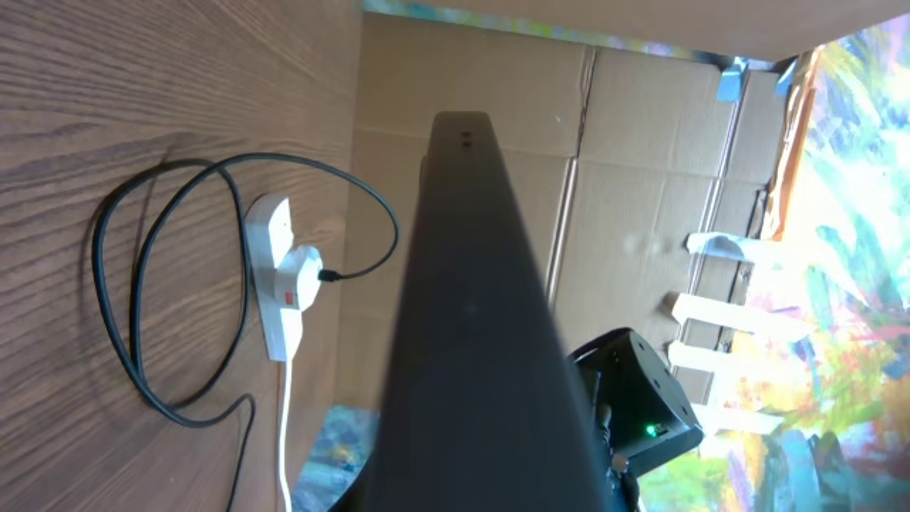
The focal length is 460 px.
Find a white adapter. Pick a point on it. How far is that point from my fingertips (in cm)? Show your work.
Where the fingertips would meet: pixel (451, 420), depth: about 9.5 cm
White adapter: pixel (286, 268), depth: about 46.5 cm
Forward = object depth - fingertip depth = 46.5 - 9.5 = 37.0 cm
Right of the fingertips: about -17.0 cm
Down from the fingertips: about -2.2 cm
Total distance = sqrt(forward^2 + right^2 + down^2) = sqrt(37.0^2 + (-17.0)^2 + (-2.2)^2) = 40.8 cm
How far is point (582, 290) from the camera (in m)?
0.996
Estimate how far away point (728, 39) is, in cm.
78.0
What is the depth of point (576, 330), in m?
1.015
